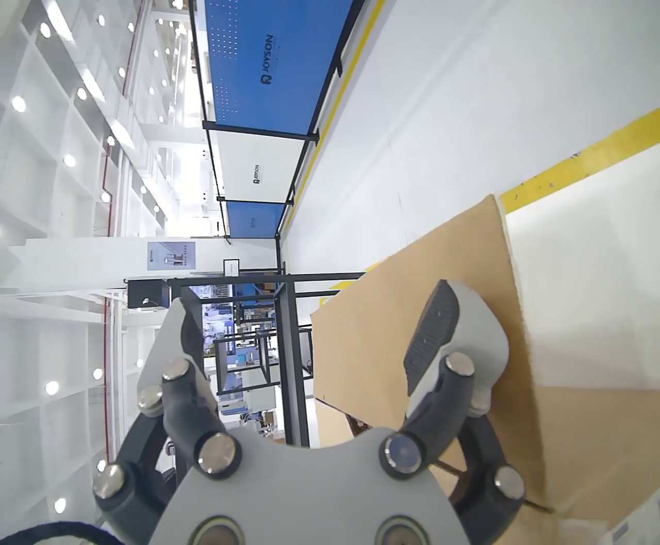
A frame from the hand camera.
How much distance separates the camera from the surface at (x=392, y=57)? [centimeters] 139 cm.
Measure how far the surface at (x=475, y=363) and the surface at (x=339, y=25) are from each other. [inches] 95 in.
